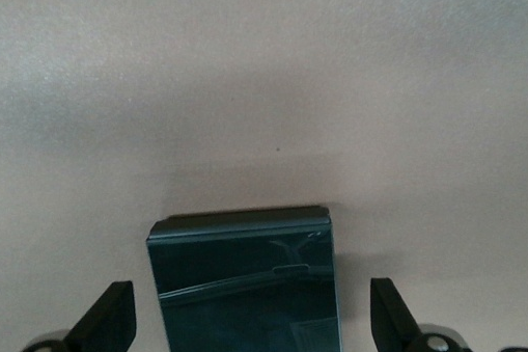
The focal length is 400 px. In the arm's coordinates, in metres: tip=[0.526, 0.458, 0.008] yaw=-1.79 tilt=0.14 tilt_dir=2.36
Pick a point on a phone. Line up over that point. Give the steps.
Phone: pixel (246, 300)
Where the gripper would land: (252, 287)
Error right in the picture ≈ -0.002 m
Error up in the picture ≈ -0.001 m
Picture right, in the arm's axes = (cos(yaw), sin(yaw)) = (cos(-1.79), sin(-1.79)) = (-0.217, -0.976)
Picture up, in the arm's axes = (-sin(yaw), cos(yaw)) = (0.976, -0.217)
Move = error right × picture right + error up × picture up = -0.002 × (-0.217, -0.976) + (-0.001) × (0.976, -0.217) = (-0.001, 0.002) m
New position = tip + move = (0.526, 0.458) + (-0.001, 0.002) = (0.525, 0.460) m
Distance to move = √((-0.001)² + 0.002²) = 0.002 m
Already lined up (within 0.02 m)? 0.002 < 0.02, so yes
